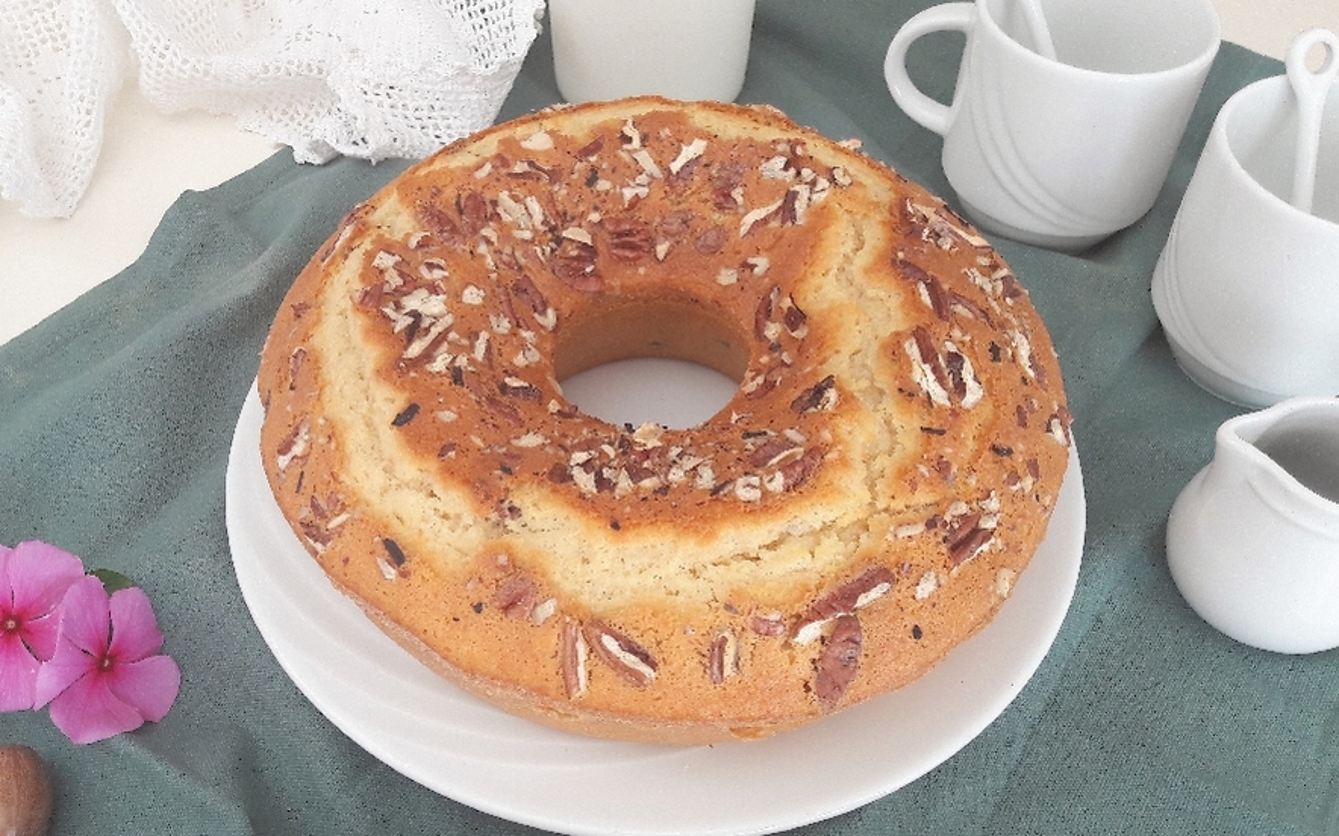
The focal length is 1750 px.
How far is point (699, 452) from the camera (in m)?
0.50
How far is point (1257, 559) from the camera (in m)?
0.54
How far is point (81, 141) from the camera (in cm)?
69.9
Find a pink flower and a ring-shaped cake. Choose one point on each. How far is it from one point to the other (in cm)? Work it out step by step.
Pink flower: pixel (106, 665), depth ≈ 52.7 cm
Ring-shaped cake: pixel (664, 517), depth ≈ 47.6 cm
Difference across the image ≈ 17.4 cm
Depth difference = 52.7 - 47.6 = 5.1 cm
Total distance = sqrt(difference across the image^2 + depth difference^2) = sqrt(17.4^2 + 5.1^2) = 18.1 cm
